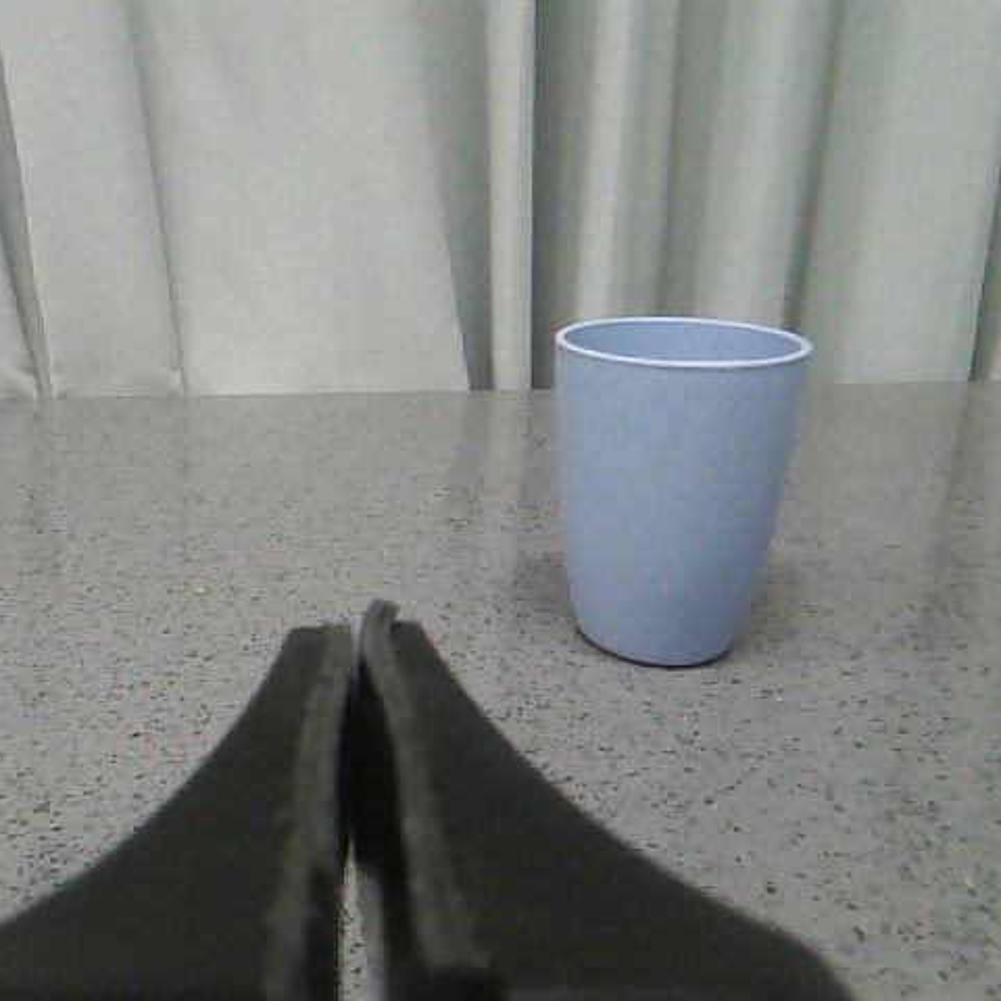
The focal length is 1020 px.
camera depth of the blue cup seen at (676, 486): 31.0 centimeters.
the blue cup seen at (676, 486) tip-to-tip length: 12.1 centimeters.
